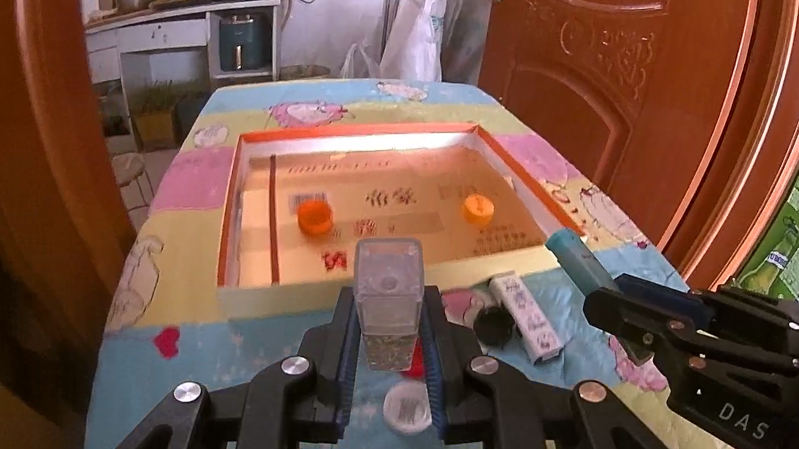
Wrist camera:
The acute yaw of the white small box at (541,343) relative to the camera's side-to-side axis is 73 degrees.
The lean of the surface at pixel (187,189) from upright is 90 degrees.
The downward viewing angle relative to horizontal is 39 degrees.
